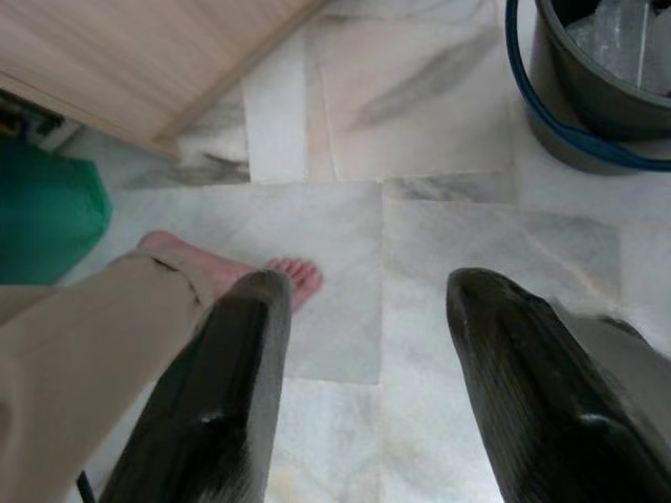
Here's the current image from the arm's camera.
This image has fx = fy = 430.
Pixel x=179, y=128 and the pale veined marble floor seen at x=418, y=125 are 405 mm apart.
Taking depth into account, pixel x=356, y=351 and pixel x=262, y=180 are 314 mm apart.
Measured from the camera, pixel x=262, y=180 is 705 mm away.
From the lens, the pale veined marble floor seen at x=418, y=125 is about 646 mm away.
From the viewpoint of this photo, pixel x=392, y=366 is 625 mm away.
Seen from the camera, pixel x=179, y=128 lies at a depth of 733 mm.
